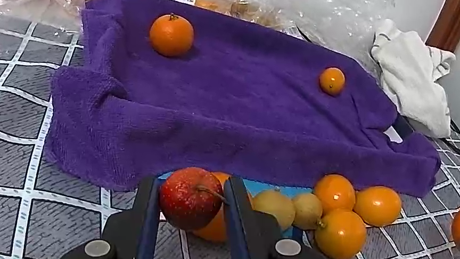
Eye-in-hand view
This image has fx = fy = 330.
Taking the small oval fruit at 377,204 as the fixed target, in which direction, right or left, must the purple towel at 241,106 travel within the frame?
right
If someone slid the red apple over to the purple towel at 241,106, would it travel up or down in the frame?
up
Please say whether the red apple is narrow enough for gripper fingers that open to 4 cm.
yes
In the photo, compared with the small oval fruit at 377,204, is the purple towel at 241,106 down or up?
up
